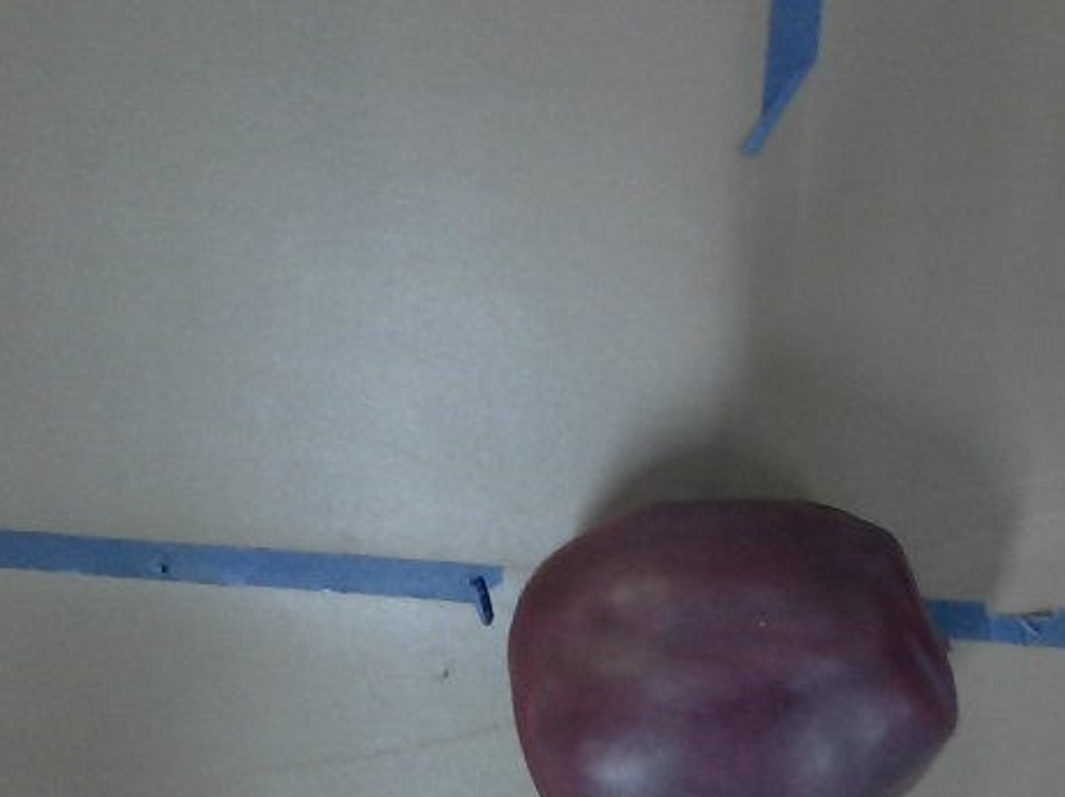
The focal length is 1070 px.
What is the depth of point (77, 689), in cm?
26.6
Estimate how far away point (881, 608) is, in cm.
20.0
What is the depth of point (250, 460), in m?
0.24
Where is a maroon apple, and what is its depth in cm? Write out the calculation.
Pixel: (735, 680)
Edges: (529, 771), (917, 598)
Span in the image = sqrt((917 - 529)^2 + (771 - 598)^2) = 425 px
Real span: about 8.1 cm
Depth = focal length * real span / span in the image = 1070 * 8.1 / 425 = 20.4 cm
